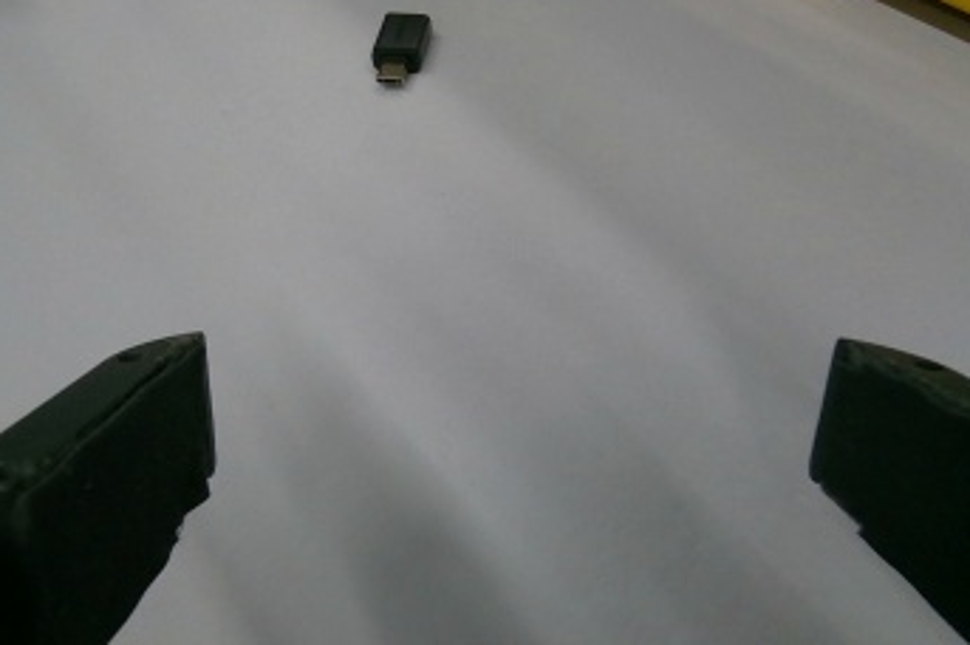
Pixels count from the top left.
1. how wide the adapter @ [400, 43] is? Reply in plain English.
About 1.5 centimetres across.
